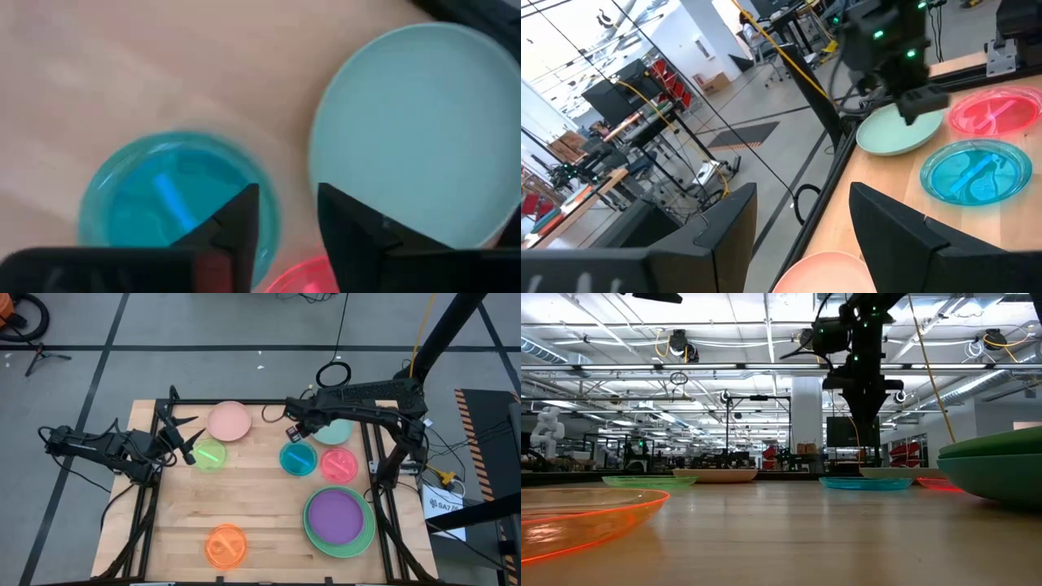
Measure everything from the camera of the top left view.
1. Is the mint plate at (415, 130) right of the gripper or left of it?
right
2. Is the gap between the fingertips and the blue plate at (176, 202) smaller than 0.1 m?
no
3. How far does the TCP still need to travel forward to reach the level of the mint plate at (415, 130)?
142 mm
